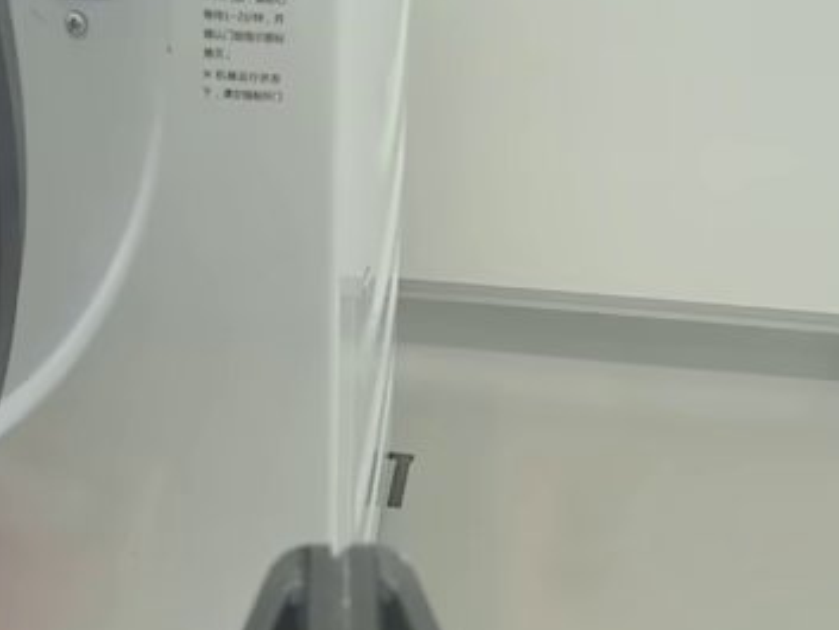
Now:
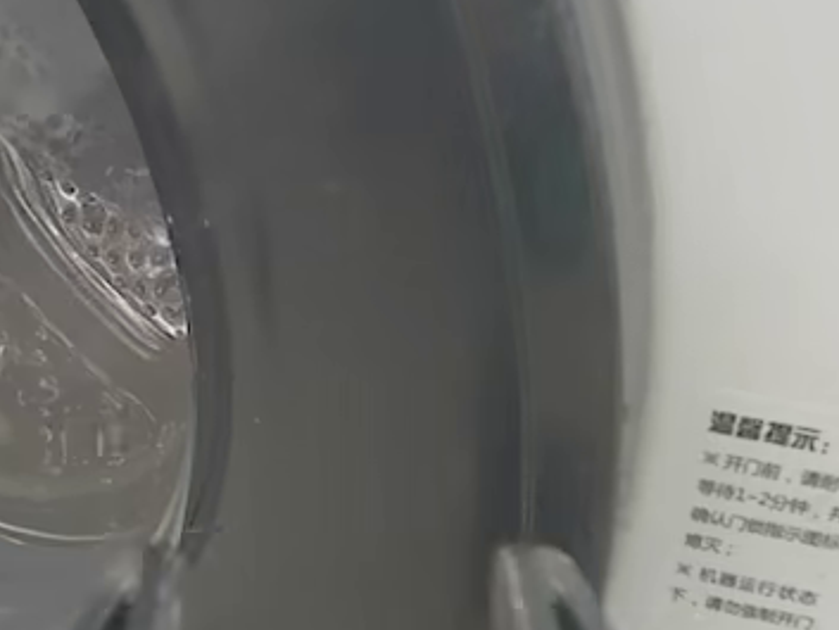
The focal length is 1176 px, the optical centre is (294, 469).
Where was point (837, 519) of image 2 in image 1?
[279, 22]
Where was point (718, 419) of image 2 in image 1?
out of view
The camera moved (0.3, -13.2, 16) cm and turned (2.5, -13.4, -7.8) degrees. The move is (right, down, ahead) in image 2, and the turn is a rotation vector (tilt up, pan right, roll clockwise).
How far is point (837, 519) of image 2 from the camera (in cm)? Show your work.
Match in image 1: (279, 22)
Lens distortion: small
Without the rotation = (279, 22) rotated by (-2.5, 13.4, 7.8) degrees = (615, 88)
Disparity in y = 88 − 519 = -431 px
Pixels from centre = 88 − 469 = -381 px
Depth = (focal length × move down − pixels from centre × move ahead) ÷ disparity = (1176 × (-13.2) − (-381) × 16) ÷ (-431) = (-15523.2 − (-6096)) ÷ (-431) = -9427.2 ÷ (-431) = 21.9 cm
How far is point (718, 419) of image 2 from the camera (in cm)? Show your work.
Match in image 1: out of view, so can't triangulate
Depth by eye ≈ 21.4 cm
